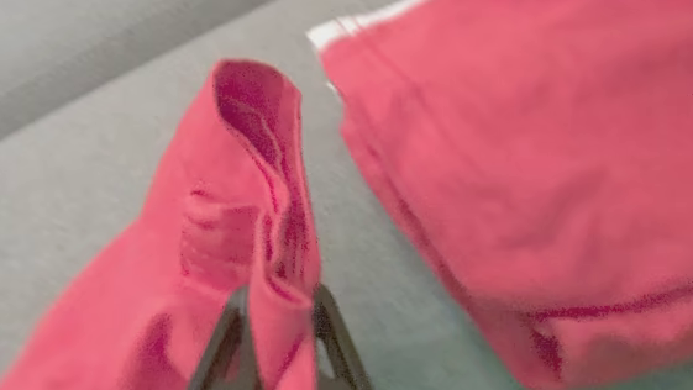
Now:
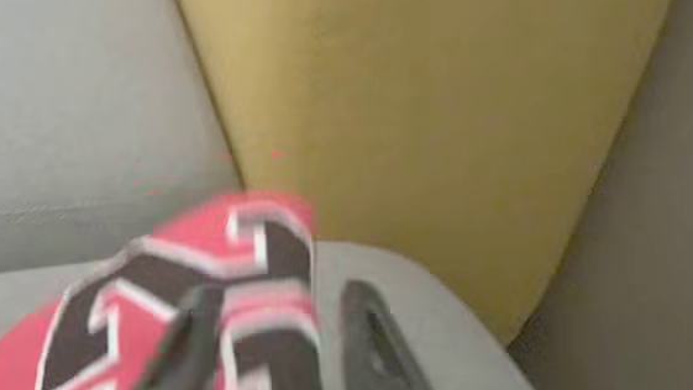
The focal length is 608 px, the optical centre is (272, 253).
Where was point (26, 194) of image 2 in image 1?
out of view
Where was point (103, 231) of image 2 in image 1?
out of view
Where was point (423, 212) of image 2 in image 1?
out of view
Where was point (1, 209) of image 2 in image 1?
out of view
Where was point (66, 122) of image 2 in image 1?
out of view
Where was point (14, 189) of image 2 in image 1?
out of view
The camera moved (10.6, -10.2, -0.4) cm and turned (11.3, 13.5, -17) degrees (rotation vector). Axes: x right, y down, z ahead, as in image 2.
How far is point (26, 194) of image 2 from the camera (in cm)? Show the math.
In image 1: out of view, so can't triangulate
Estimated depth ≈ 48.0 cm
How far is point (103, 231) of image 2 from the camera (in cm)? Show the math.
In image 1: out of view, so can't triangulate
Estimated depth ≈ 49.2 cm
